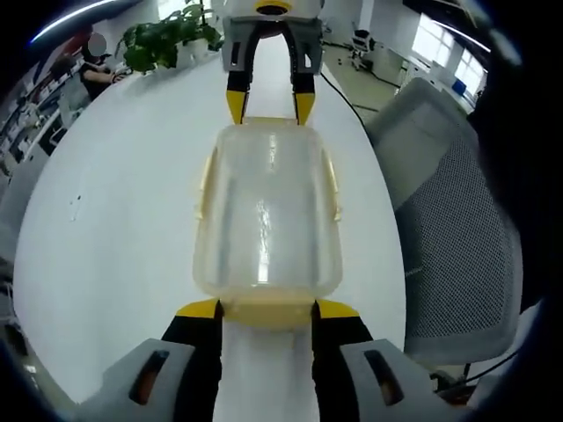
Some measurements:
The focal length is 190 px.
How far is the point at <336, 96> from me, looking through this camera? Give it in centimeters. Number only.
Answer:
38.0
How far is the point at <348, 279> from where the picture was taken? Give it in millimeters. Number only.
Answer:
195
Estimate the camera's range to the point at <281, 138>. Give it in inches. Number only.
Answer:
7.9
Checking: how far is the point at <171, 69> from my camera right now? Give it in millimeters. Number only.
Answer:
483
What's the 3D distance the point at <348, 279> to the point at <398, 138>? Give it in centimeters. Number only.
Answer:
27.0
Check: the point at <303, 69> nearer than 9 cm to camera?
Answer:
no
